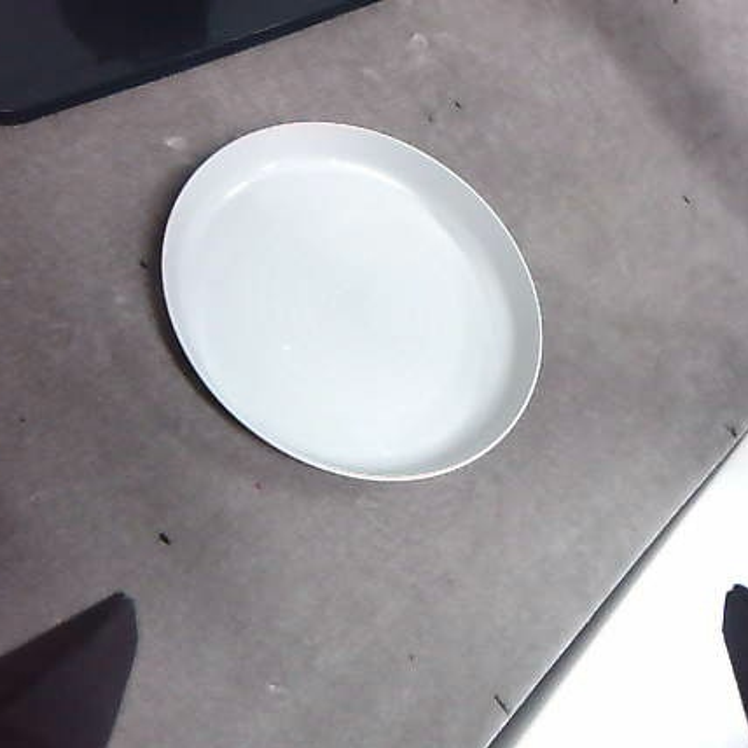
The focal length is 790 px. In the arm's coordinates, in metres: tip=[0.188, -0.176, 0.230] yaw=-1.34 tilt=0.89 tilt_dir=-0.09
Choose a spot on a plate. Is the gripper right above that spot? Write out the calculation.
Plate: pixel (352, 297)
Going straight down, the gripper lands at: (236, 741)
Gap right in the picture ≈ 0.033 m
Gap up in the picture ≈ 0.200 m
Picture right, in the arm's axes = (cos(yaw), sin(yaw)) = (cos(-1.34), sin(-1.34)) = (0.229, -0.973)
Picture up, in the arm's axes = (-sin(yaw), cos(yaw)) = (0.973, 0.229)
Move = gap right * picture right + gap up * picture up = 0.033 * (0.229, -0.973) + 0.200 * (0.973, 0.229) = (0.202, 0.014) m
Goal = tip + move = (0.188, -0.176) + (0.202, 0.014) = (0.390, -0.162) m
Length of the move = sqrt(0.202^2 + 0.014^2) = 0.202 m
Lined up (within 0.02 m)? 0.202 >= 0.02, so no
